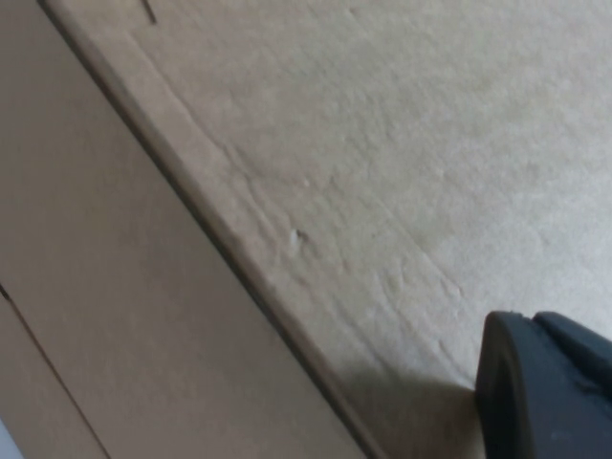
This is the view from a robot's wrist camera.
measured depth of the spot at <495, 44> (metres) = 0.249
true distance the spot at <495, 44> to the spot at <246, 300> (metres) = 0.184
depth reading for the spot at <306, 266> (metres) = 0.129
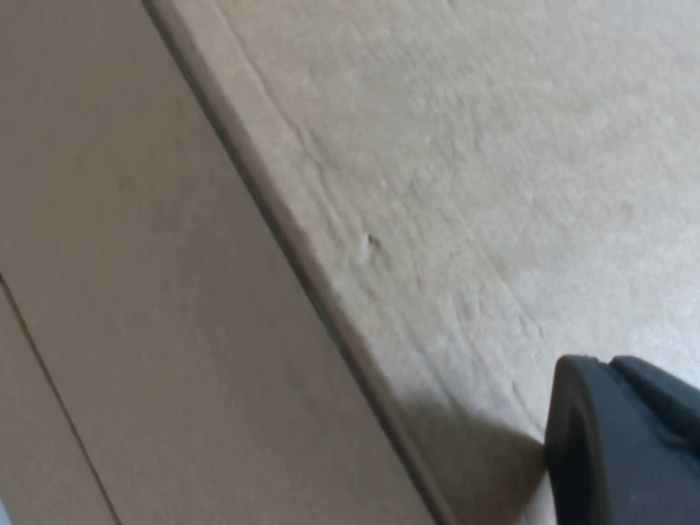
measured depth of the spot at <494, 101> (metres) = 0.189
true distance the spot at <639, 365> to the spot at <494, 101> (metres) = 0.102
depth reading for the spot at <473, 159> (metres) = 0.168
